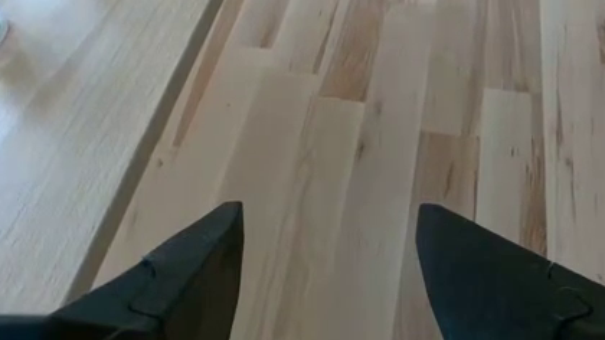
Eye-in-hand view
(1) Depth to the worktop at pixel (510, 141), please. [inches] Round it. Leave out the unit.
Solution: 13
(2) Determine the distance from the worktop at pixel (510, 141) to pixel (350, 206). [inches] Round it. Leave out the unit.
Solution: 5
(3) What's the distance from my viewpoint to pixel (334, 183)? [inches] Round it. Leave out the unit.
Solution: 13
